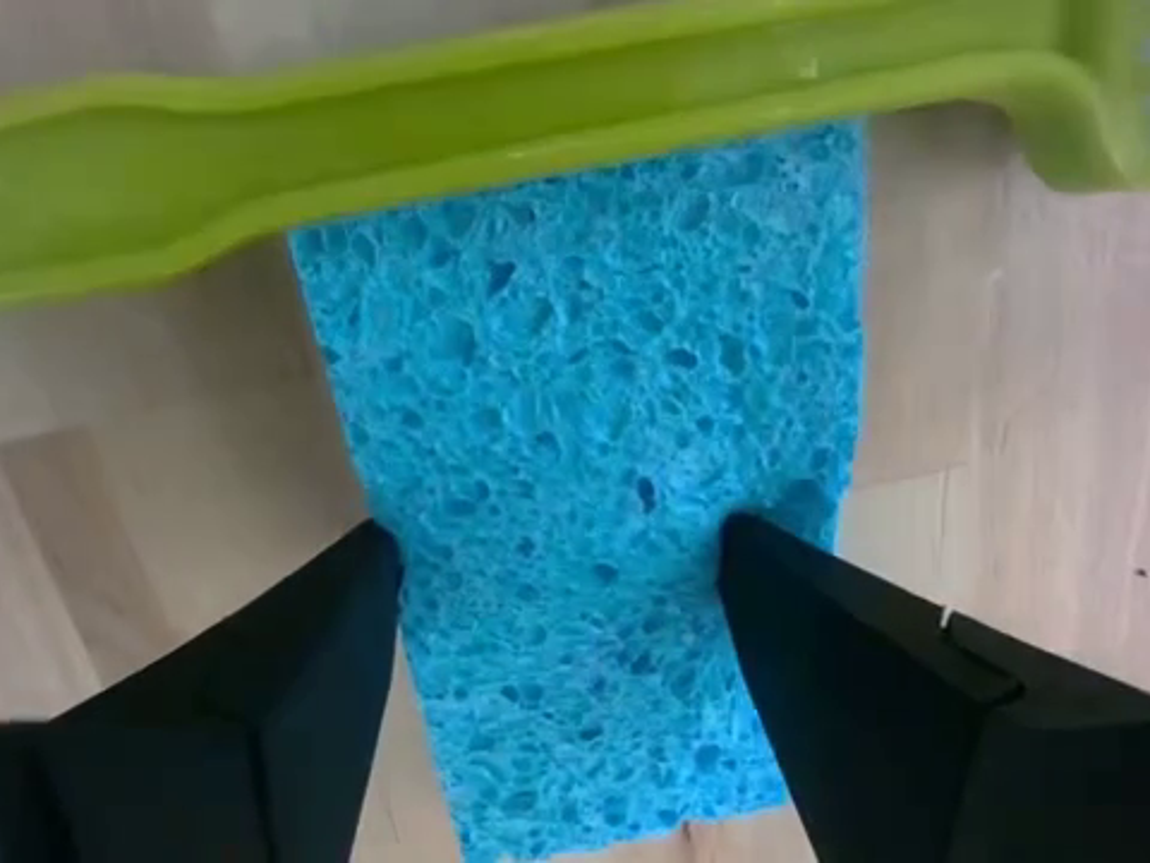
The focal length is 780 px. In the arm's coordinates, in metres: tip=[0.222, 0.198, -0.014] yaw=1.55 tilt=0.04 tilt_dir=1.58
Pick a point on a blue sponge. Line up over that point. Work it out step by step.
Blue sponge: at (578, 411)
Spot straight below the gripper: (578, 557)
Error right in the picture ~ -0.002 m
Error up in the picture ~ 0.024 m
Picture right, in the arm's axes = (cos(yaw), sin(yaw)) = (cos(1.55), sin(1.55)) = (0.021, 1.000)
Picture up, in the arm's axes = (-sin(yaw), cos(yaw)) = (-1.000, 0.021)
Move = error right * picture right + error up * picture up = -0.002 * (0.021, 1.000) + 0.024 * (-1.000, 0.021) = (-0.024, -0.001) m
Target = tip + move = (0.222, 0.198) + (-0.024, -0.001) = (0.198, 0.197) m
Length of the move = sqrt((-0.024)**2 + (-0.001)**2) = 0.024 m
Lined up before moving (within 0.02 m)? 0.024 >= 0.02, so no
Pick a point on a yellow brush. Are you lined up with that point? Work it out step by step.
Yellow brush: at (413, 133)
Spot straight below the gripper: (578, 557)
Error right in the picture ~ -0.020 m
Error up in the picture ~ 0.056 m
Picture right, in the arm's axes = (cos(yaw), sin(yaw)) = (cos(1.55), sin(1.55)) = (0.021, 1.000)
Picture up, in the arm's axes = (-sin(yaw), cos(yaw)) = (-1.000, 0.021)
Move = error right * picture right + error up * picture up = -0.020 * (0.021, 1.000) + 0.056 * (-1.000, 0.021) = (-0.056, -0.019) m
Target = tip + move = (0.222, 0.198) + (-0.056, -0.019) = (0.166, 0.179) m
Length of the move = sqrt((-0.056)**2 + (-0.019)**2) = 0.059 m
Lined up (within 0.02 m)? 0.059 >= 0.02, so no
